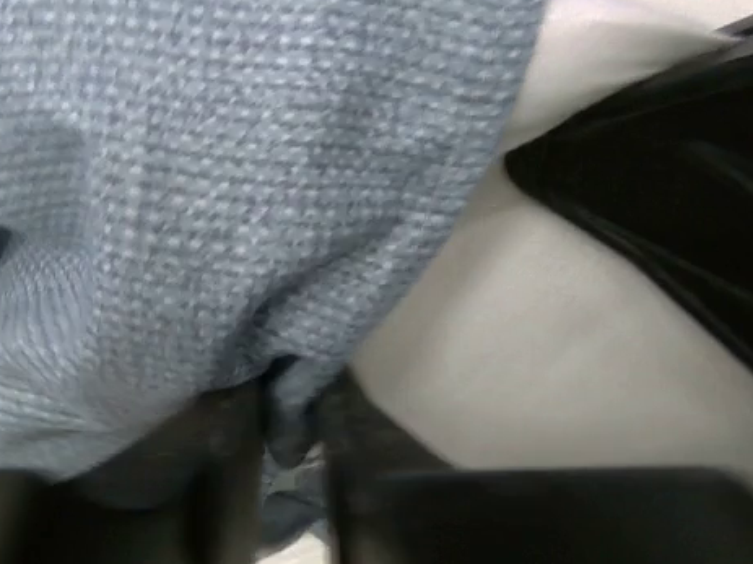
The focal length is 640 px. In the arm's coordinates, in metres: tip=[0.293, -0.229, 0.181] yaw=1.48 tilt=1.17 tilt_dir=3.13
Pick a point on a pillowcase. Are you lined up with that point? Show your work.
Pillowcase: pixel (235, 138)
Spot straight below the gripper: (293, 362)
Gap right in the picture ≈ 0.006 m (measured parallel to the ground, though from here the point appears left of the landing spot)
Gap up in the picture ≈ 0.023 m
Picture right, in the arm's axes = (cos(yaw), sin(yaw)) = (cos(1.48), sin(1.48)) = (0.091, 0.996)
Picture up, in the arm's axes = (-sin(yaw), cos(yaw)) = (-0.996, 0.091)
Move = gap right * picture right + gap up * picture up = 0.006 * (0.091, 0.996) + 0.023 * (-0.996, 0.091) = (-0.022, 0.008) m
New position = tip + move = (0.293, -0.229) + (-0.022, 0.008) = (0.271, -0.221) m
Length of the move = sqrt((-0.022)^2 + 0.008^2) = 0.023 m
Lined up (within 0.02 m)? 0.023 >= 0.02, so no
